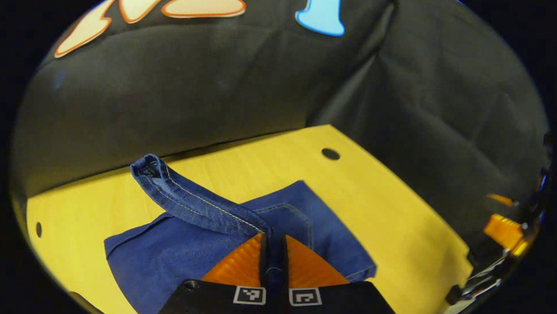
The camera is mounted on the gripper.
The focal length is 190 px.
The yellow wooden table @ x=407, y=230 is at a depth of 28.4 cm.
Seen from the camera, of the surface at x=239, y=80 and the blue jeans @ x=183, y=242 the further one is the surface at x=239, y=80.
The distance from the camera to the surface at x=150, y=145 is 30.6 cm.
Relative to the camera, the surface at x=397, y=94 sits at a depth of 52.0 cm.
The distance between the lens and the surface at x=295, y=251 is 11.6 cm.
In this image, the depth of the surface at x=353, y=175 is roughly 40.2 cm.
